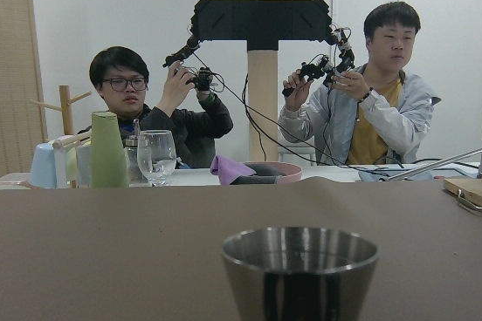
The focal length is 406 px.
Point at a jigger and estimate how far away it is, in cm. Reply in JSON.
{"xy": [299, 301], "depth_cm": 14.6}
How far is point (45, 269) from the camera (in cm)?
40.9
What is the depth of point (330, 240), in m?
0.195
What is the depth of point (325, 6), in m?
1.262
